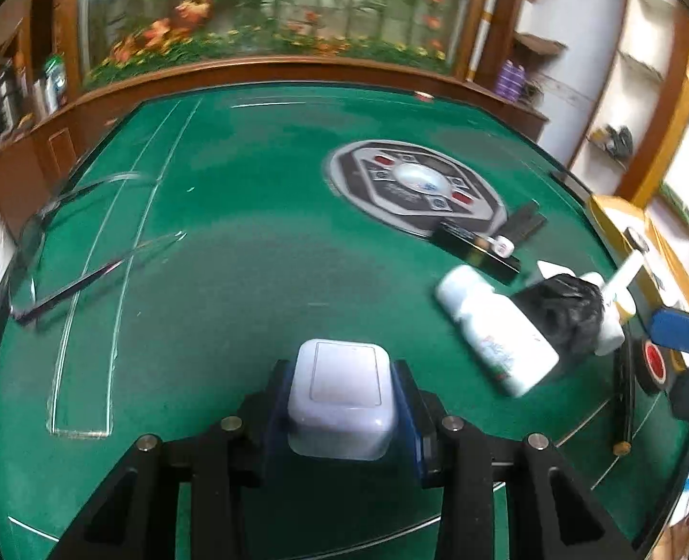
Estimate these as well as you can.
Q: Is the surface at column 557, row 209 in front of the surface at column 408, row 252, as seen from the camera?
A: no
Q: From the camera, how far is the surface at column 455, row 183? Report lengths in millimetres.
A: 294 mm
Q: Is the surface at column 516, row 404 nearer the camera than the surface at column 316, row 46 is?
A: yes
Q: From this vantage point, how far off is the surface at column 474, row 123? Report lengths in millimetres.
A: 506 mm
Q: Depth of the surface at column 259, row 495 from the viewer? Report lengths in millimetres.
A: 99 mm
Q: Kindly provide the distance between the surface at column 474, row 123 and the surface at column 557, row 209. Report lengths in millimetres.
A: 292 mm
